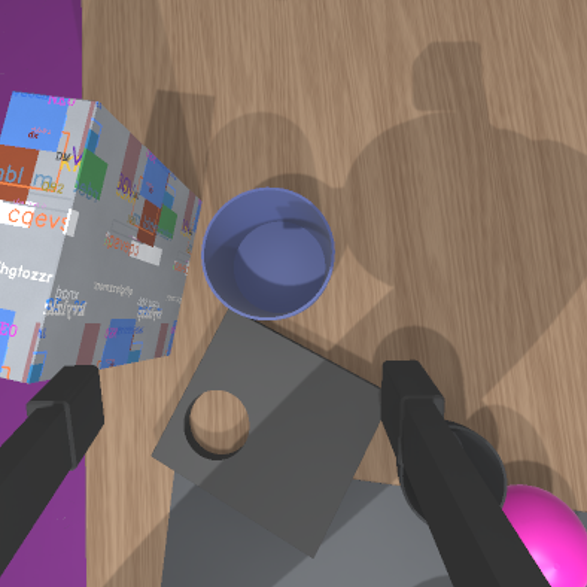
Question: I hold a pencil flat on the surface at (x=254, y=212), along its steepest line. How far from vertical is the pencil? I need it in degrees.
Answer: 4 deg

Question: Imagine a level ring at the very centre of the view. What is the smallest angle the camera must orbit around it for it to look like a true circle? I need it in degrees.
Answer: 6 deg

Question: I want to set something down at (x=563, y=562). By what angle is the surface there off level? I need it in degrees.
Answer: 9 deg

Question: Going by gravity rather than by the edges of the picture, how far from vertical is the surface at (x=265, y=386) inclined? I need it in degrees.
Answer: 90 deg

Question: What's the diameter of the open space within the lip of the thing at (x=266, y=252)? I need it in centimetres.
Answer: 8.8 cm

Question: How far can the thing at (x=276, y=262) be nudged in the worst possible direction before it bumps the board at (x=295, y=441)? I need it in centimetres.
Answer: 0.7 cm

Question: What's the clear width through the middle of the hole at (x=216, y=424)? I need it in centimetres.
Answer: 5.3 cm

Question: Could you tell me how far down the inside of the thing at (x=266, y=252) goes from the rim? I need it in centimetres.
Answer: 7.8 cm

